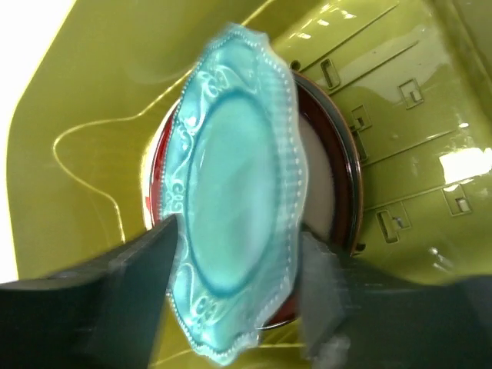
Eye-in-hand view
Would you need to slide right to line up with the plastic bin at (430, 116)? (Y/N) Y
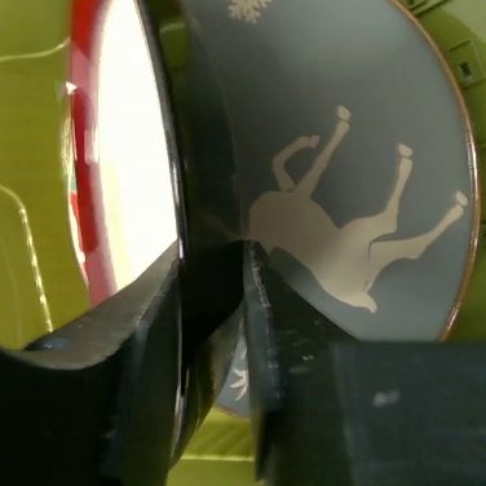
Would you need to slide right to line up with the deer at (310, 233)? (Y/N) Y
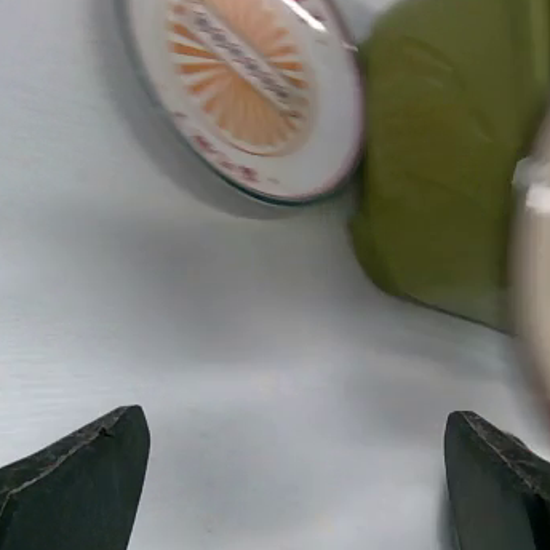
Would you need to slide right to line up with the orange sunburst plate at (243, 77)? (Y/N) N
